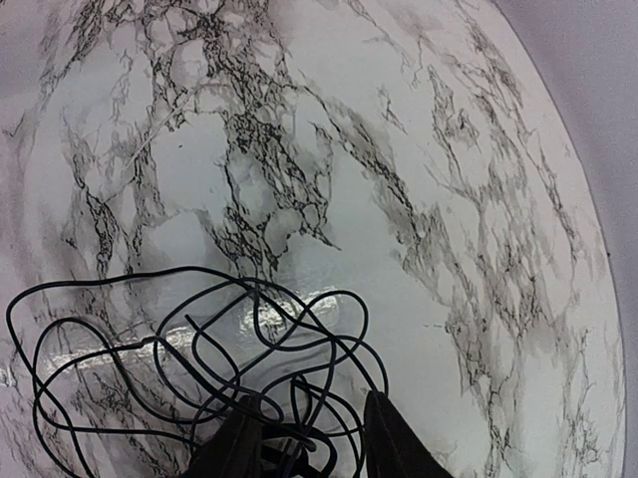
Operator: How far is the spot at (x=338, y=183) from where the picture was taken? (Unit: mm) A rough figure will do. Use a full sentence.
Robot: The distance between the lens and the spot at (x=338, y=183) is 187 millimeters.
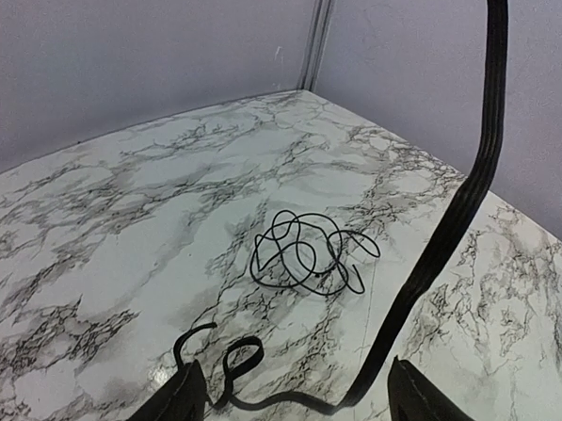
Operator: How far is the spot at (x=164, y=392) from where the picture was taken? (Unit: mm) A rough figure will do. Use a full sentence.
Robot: The distance between the lens and the spot at (x=164, y=392) is 73 millimeters.
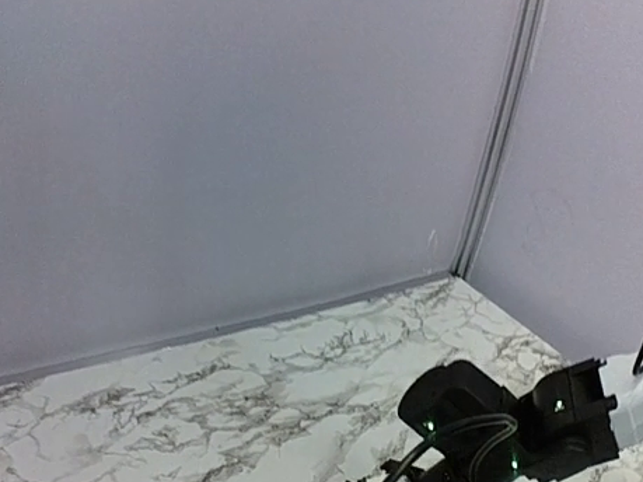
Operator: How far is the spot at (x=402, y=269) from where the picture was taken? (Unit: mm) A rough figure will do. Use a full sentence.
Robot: The distance between the lens and the spot at (x=402, y=269) is 915 millimeters.
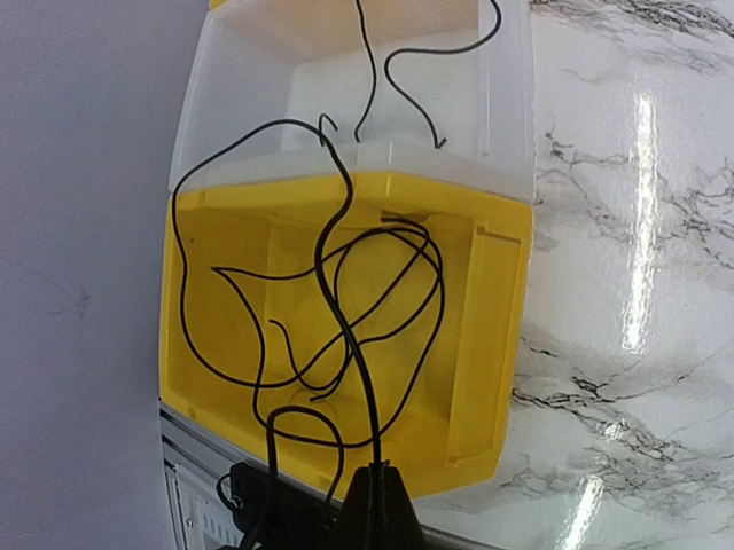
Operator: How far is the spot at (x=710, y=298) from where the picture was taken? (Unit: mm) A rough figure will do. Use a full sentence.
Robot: The distance between the lens and the spot at (x=710, y=298) is 131 millimeters.
